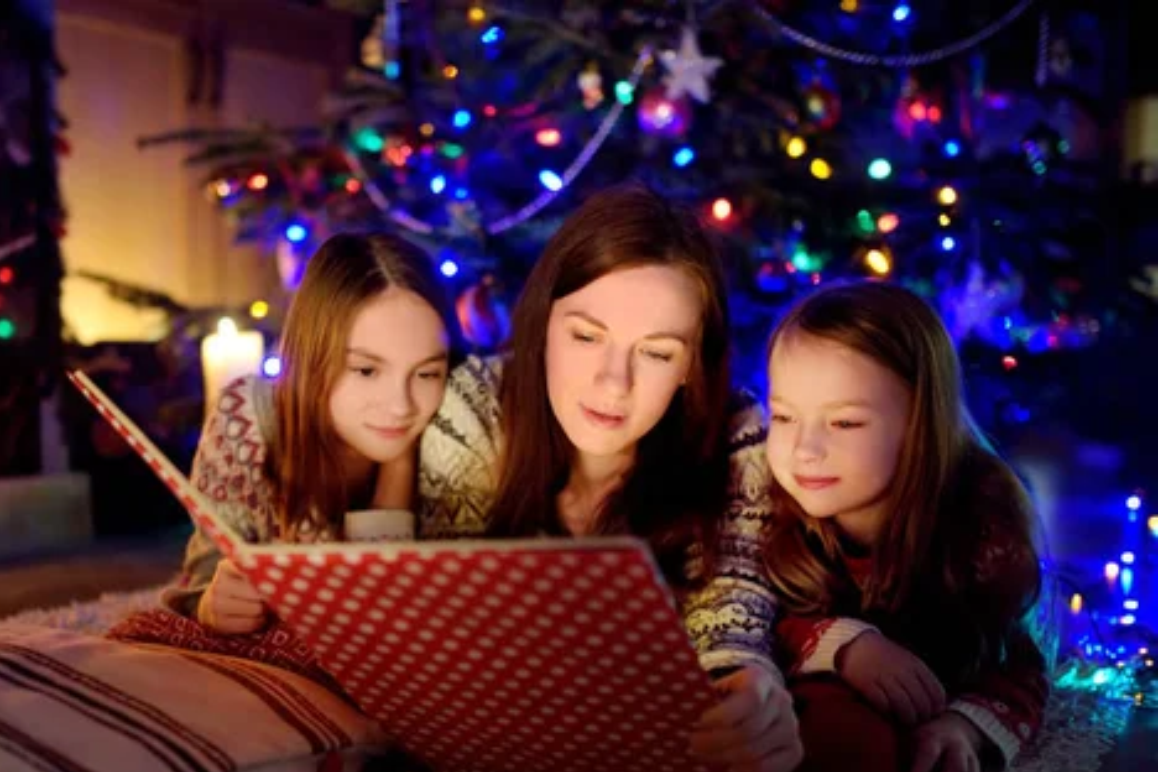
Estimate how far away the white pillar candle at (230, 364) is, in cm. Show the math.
Edges: (227, 316), (208, 415)
True span ≈ 20.6 cm
Span in the image = sqrt((227 - 208)^2 + (415 - 316)^2) = 101 px
Focal length ≈ 1210 px
Depth = focal length * true span / span in the image = 1210 * 20.6 / 101 = 246.8 cm
